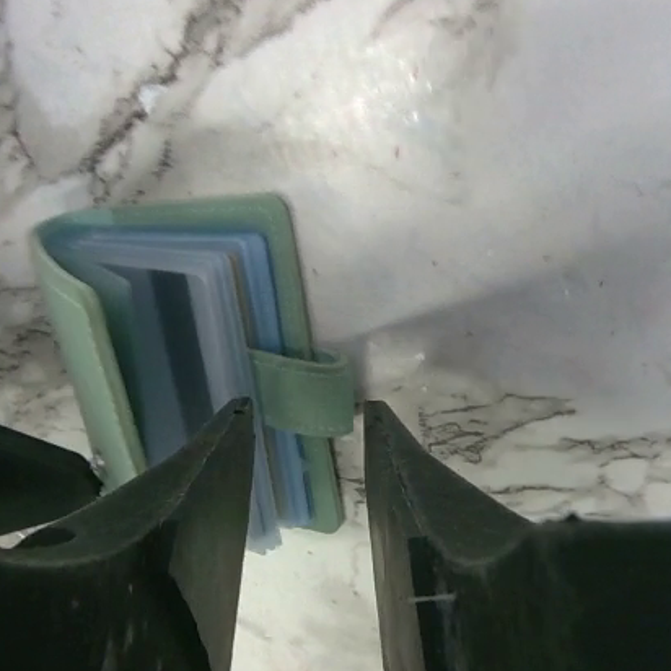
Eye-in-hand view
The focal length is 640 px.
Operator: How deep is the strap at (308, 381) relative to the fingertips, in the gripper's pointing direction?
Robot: 1.5 cm.
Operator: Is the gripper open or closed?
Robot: The gripper is open, with a gap between its fingertips.
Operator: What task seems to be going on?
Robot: The gripper seems to be reaching for the strap of a green card holder, perhaps to open or close it.
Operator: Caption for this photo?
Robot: Green card holder on a marbled surface
